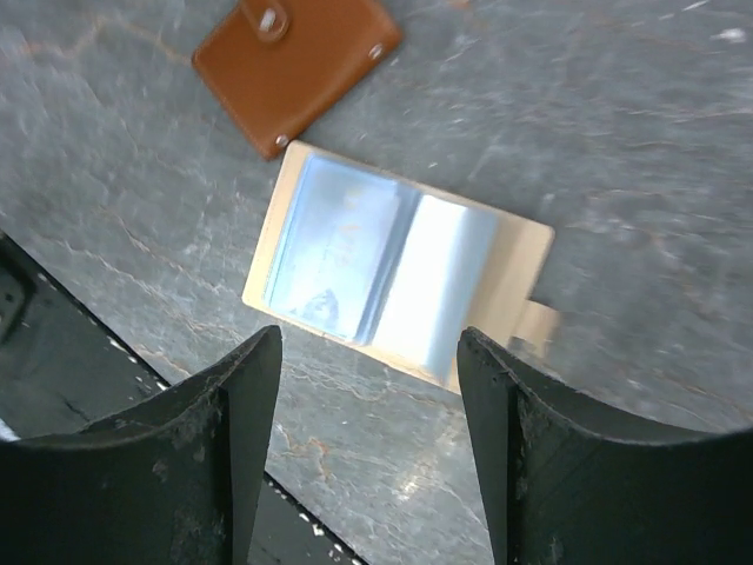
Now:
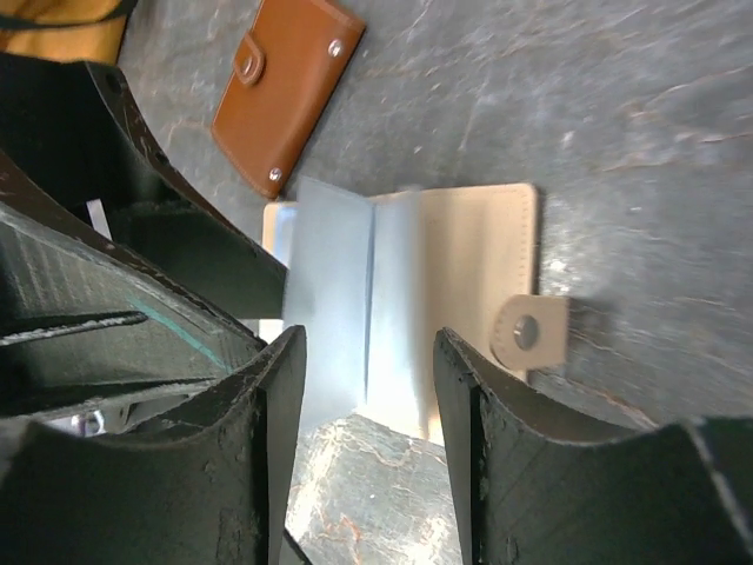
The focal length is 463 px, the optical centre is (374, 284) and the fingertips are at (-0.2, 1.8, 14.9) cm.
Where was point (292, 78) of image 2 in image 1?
[321, 58]
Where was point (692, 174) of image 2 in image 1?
[613, 244]
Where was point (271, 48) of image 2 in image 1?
[298, 16]
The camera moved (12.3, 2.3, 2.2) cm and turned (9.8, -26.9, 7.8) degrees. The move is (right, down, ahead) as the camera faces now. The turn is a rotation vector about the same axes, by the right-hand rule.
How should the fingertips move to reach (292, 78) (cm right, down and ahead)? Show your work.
In image 1: (321, 58)
Lens distortion: small
Corrected for the turn = (321, 58) rotated by (-9.8, 26.9, -7.8) degrees = (516, 137)
Parallax in x = 516 − 292 = 224 px
Pixels from centre = 516 − 374 = 142 px
Depth = (focal length × move right − pixels from centre × move ahead) ÷ parallax = (463 × 12.3 − 142 × 2.2) ÷ 224 = (5694.9 − 312.4) ÷ 224 = 5382.5 ÷ 224 = 24.0 cm
Right of the camera = (x − centre x) × depth ÷ focal length = (292 − 374) × 24.0 ÷ 463 = -4.3 cm
Down from the camera = (y − centre y) × depth ÷ focal length = (78 − 284) × 24.0 ÷ 463 = -10.7 cm
From the fingertips = (right, down, depth) − fingertips = (-4.3, -10.7, 24.0) − (-0.2, 1.8, 14.9) = (-4.1, -12.5, 9.1) cm
If I closed now, would that point be between the fingertips? no
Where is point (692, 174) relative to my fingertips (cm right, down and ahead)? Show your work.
In image 1: (613, 244)
Lens distortion: small
Corrected for the turn = (613, 244) rotated by (-9.8, 26.9, -7.8) degrees = (1003, 257)
Parallax in x = 1003 − 692 = 311 px
Pixels from centre = 1003 − 374 = 629 px
Depth = (focal length × move right − pixels from centre × move ahead) ÷ parallax = (463 × 12.3 − 629 × 2.2) ÷ 311 = (5694.9 − 1383.8) ÷ 311 = 4311.1 ÷ 311 = 13.9 cm
Right of the camera ≈ 9.7 cm
Down from the camera ≈ -3.3 cm
From the fingertips = (right, down, depth) − fingertips = (9.7, -3.3, 13.9) − (-0.2, 1.8, 14.9) = (9.9, -5.1, -1.0) cm
If I closed now, would that point be between the fingertips? no
